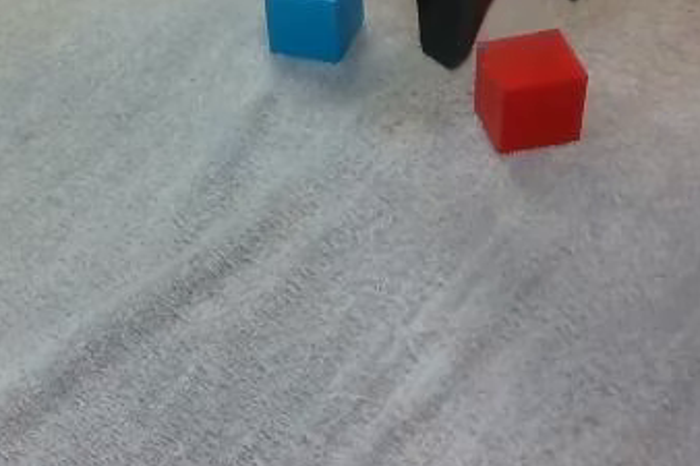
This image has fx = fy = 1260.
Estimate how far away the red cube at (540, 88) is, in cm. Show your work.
Actual size ≈ 5.0 cm
Edge pixels: (474, 100), (586, 81)
Apparent size = √((586 - 474)² + (100 - 81)²) = 114 px
Distance from the camera = focal length · actual size / apparent size = 1260 · 5.0 / 114 = 55.3 cm
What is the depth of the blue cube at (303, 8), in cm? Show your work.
Actual size ≈ 4.8 cm
Edge pixels: (268, 8), (361, 8)
Apparent size = 361 - 268 = 93 px
Distance from the camera = focal length · actual size / apparent size = 1260 · 4.8 / 93 = 65.0 cm
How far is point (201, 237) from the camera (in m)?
0.546
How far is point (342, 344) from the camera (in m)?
0.495
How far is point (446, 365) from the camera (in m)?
0.483
